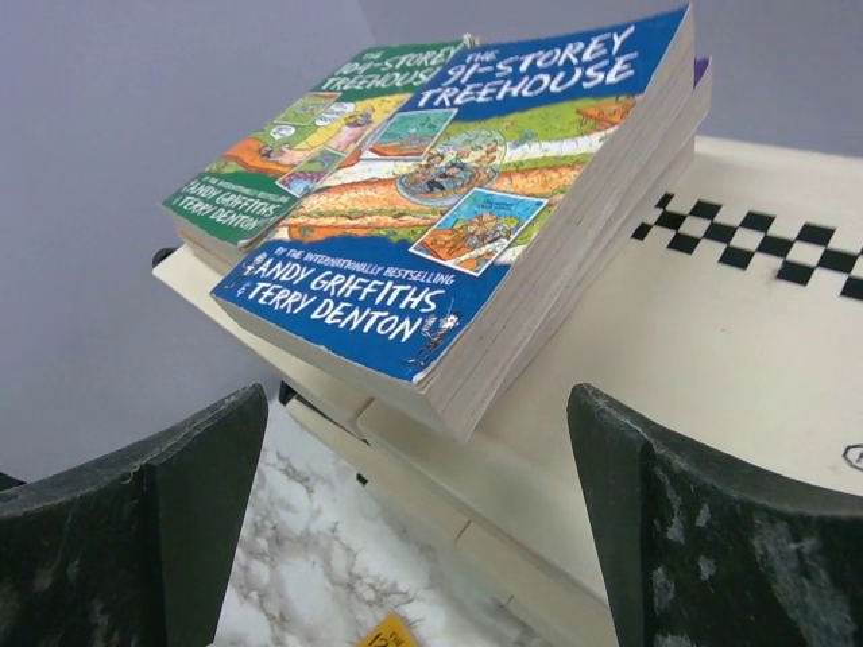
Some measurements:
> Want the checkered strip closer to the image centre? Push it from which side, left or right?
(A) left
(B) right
(B) right
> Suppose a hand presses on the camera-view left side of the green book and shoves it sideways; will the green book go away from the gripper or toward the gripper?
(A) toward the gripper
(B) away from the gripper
(A) toward the gripper
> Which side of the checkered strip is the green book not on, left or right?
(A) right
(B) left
(A) right
